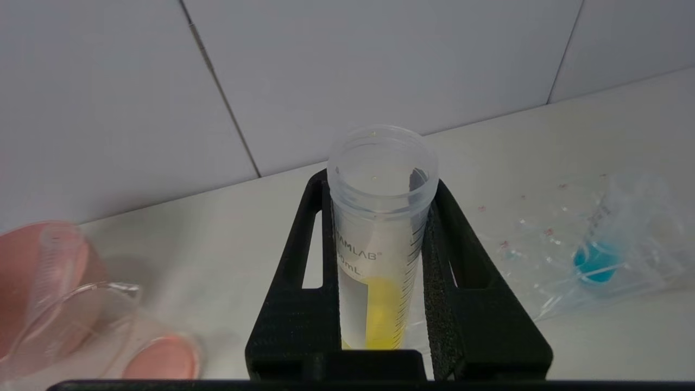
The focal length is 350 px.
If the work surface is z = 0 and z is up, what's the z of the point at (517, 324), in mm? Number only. 242
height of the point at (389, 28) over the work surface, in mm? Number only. 150
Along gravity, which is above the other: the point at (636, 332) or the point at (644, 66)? point at (644, 66)
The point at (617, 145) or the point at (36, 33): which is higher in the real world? point at (36, 33)
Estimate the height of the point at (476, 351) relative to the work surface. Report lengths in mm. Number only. 245
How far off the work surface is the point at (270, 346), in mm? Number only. 248
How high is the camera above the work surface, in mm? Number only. 315
